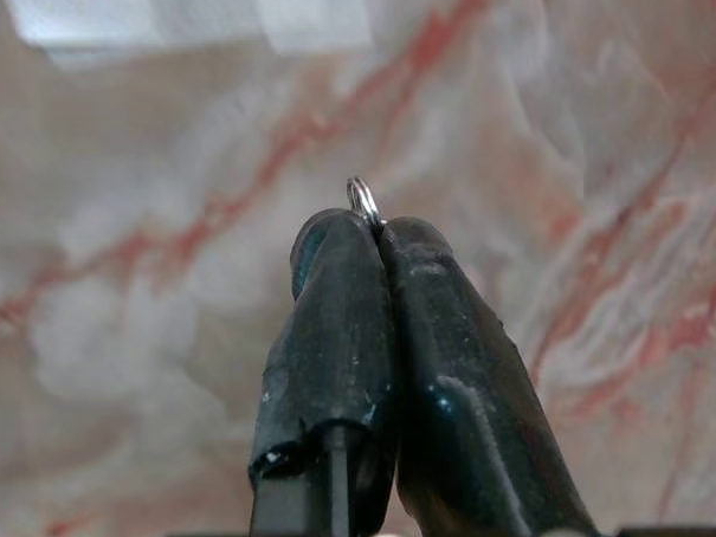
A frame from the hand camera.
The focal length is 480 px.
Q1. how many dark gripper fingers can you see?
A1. two fingers

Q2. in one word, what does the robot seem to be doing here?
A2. gripping

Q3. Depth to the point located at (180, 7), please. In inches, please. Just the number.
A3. 5.4

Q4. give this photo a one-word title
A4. pinch

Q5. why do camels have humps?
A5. their humps store fat they can use for energy when food is scarce.

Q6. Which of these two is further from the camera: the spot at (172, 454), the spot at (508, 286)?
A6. spot at (508, 286)

